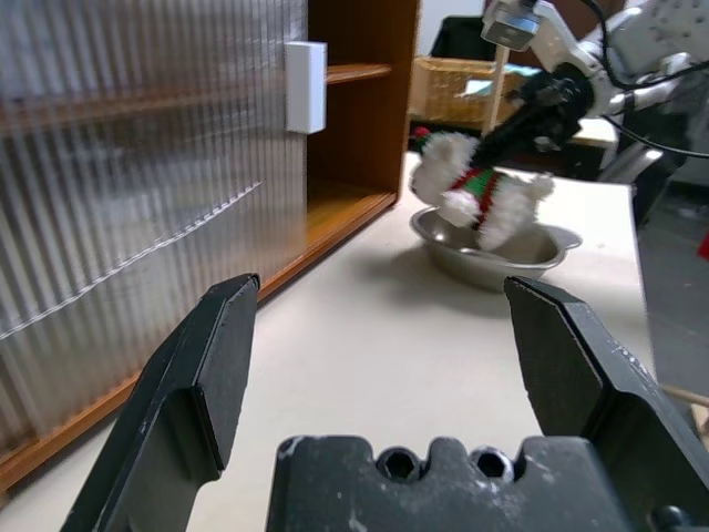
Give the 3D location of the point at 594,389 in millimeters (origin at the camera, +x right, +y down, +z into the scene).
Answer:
(39, 20, 71)

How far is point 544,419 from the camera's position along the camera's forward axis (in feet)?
0.288

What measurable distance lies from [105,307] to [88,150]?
8.5 cm

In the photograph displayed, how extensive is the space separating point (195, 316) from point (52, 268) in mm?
173

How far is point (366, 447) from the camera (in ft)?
0.206

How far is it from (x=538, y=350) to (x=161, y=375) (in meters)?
0.073

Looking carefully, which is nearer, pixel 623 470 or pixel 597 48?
pixel 623 470

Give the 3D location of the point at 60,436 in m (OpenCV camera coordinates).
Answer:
(-0.147, 0.084, 0.216)

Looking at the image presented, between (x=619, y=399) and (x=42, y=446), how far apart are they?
0.247 metres

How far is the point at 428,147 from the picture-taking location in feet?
1.278

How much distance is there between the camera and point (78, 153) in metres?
0.206

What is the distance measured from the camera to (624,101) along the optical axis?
1.248 ft

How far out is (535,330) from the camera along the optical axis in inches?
3.72

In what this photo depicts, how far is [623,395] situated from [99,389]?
0.262 metres

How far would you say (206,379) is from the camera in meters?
0.070

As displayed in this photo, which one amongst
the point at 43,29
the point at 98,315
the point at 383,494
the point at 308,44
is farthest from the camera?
the point at 308,44

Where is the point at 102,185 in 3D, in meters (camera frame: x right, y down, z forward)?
(-0.128, -0.042, 0.220)

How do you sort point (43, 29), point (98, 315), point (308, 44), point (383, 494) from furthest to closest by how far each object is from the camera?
point (308, 44)
point (98, 315)
point (43, 29)
point (383, 494)

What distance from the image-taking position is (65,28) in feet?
0.618

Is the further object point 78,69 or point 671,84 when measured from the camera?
point 671,84

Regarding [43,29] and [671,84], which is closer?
[43,29]

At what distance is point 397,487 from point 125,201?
227mm

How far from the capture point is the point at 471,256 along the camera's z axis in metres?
0.361
